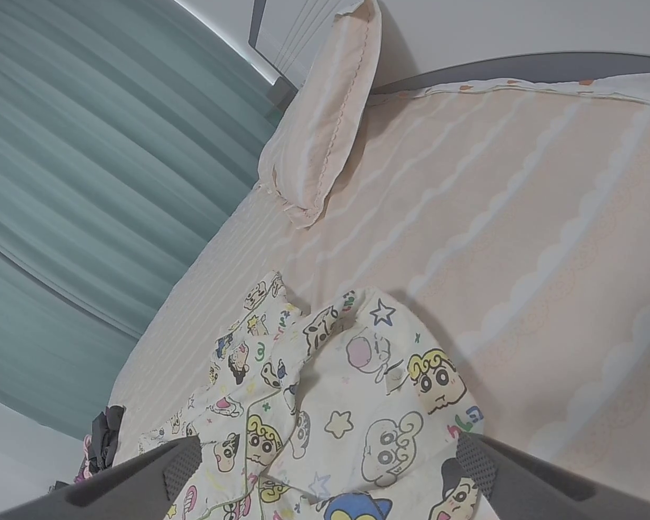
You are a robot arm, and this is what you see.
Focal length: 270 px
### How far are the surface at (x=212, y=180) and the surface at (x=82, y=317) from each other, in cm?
125.3 centimeters

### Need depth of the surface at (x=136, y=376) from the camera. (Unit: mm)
883 millimeters

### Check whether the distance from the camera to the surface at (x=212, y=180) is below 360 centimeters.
Yes

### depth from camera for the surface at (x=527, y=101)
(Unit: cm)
26.4 centimeters

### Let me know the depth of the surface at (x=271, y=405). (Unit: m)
0.228 meters

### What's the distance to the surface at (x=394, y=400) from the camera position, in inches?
6.4 inches

